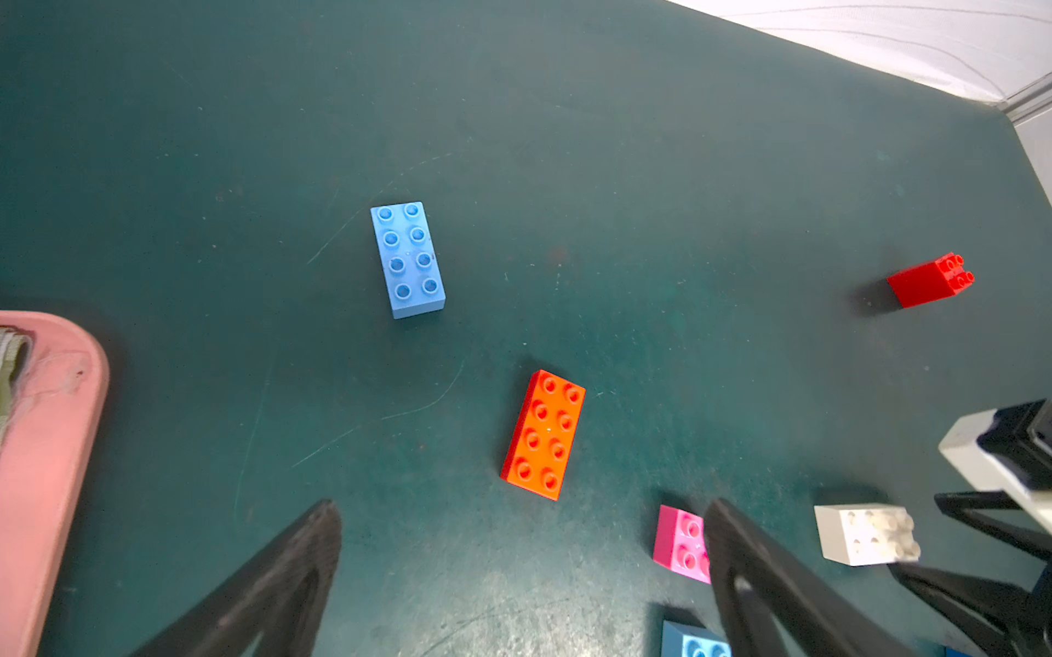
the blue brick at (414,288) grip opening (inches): 1.2
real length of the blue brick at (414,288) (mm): 67
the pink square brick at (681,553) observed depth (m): 0.213
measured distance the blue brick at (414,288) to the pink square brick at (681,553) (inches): 8.4
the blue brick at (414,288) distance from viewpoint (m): 0.219
